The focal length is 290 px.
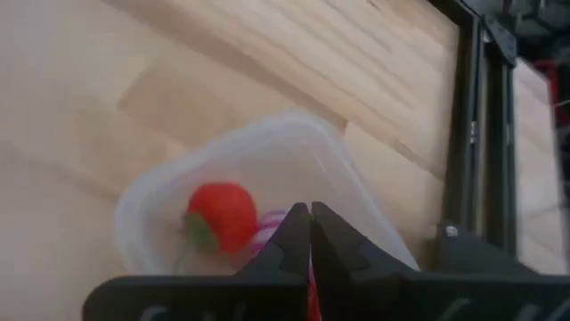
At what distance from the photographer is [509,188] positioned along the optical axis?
0.290 metres

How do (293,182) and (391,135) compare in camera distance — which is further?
(391,135)

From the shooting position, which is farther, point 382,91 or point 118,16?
point 382,91

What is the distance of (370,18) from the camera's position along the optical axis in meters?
0.319

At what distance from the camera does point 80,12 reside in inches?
7.47

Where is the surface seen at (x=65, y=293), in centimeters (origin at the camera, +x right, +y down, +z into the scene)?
(-10.8, 6.5, 14.2)

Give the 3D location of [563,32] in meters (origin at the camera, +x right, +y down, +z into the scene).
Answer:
(2.204, -1.015, 2.257)

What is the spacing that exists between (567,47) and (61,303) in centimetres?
331.3

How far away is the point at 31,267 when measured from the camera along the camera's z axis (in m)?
0.141

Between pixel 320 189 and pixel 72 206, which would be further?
pixel 320 189

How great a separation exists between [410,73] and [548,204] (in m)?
0.230

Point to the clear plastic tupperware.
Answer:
[294, 165]

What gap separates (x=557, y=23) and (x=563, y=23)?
3.5 centimetres

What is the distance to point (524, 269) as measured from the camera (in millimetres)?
247

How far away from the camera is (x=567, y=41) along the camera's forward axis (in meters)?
2.265

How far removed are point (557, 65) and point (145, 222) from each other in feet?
9.569

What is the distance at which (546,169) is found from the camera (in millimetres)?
363

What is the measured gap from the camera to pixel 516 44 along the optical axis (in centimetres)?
39.8
